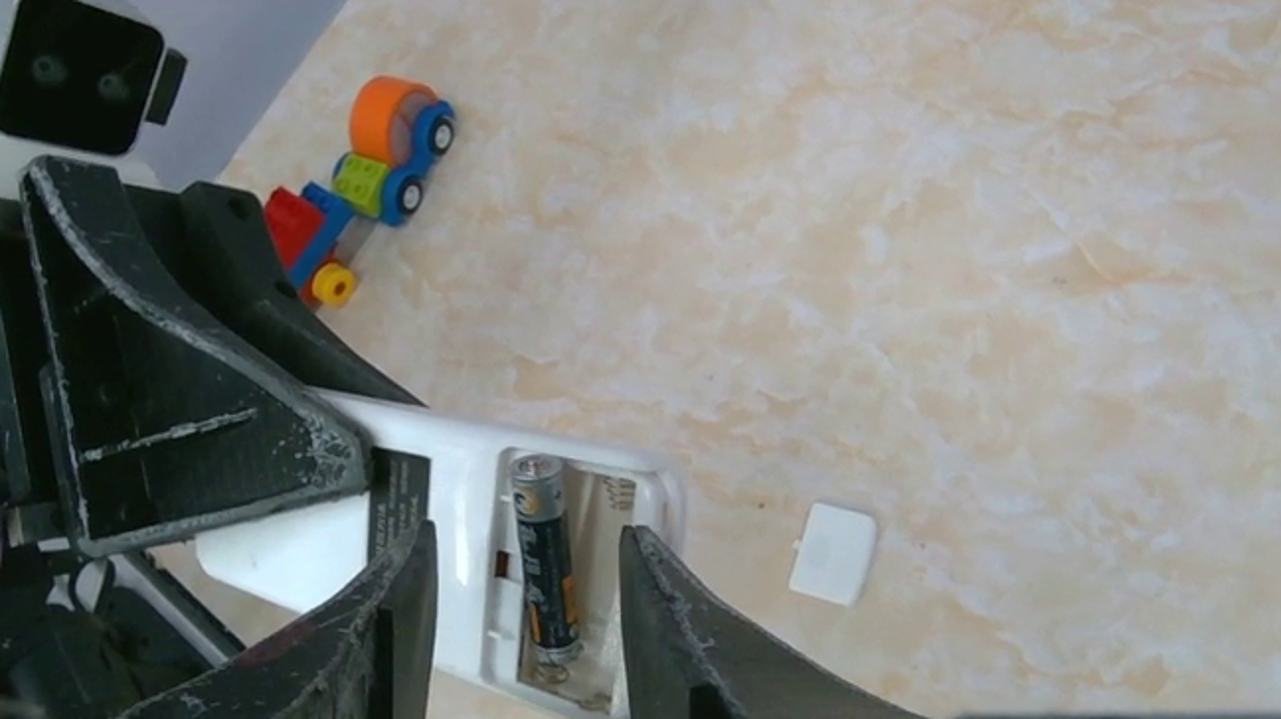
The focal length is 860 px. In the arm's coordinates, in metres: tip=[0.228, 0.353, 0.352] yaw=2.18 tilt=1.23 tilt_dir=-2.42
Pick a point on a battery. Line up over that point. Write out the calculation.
Battery: at (534, 471)
Where the gripper would land: (540, 548)
Offset right in the picture ≈ 0.001 m
Offset up in the picture ≈ 0.013 m
Picture right, in the arm's axes = (cos(yaw), sin(yaw)) = (cos(2.18), sin(2.18)) = (-0.572, 0.820)
Picture up, in the arm's axes = (-sin(yaw), cos(yaw)) = (-0.820, -0.572)
Move = offset right * picture right + offset up * picture up = 0.001 * (-0.572, 0.820) + 0.013 * (-0.820, -0.572) = (-0.011, -0.007) m
New position = tip + move = (0.228, 0.353) + (-0.011, -0.007) = (0.217, 0.346) m
Distance to move = sqrt((-0.011)^2 + (-0.007)^2) = 0.013 m
Lined up before moving (within 0.02 m)? 0.013 < 0.02, so yes
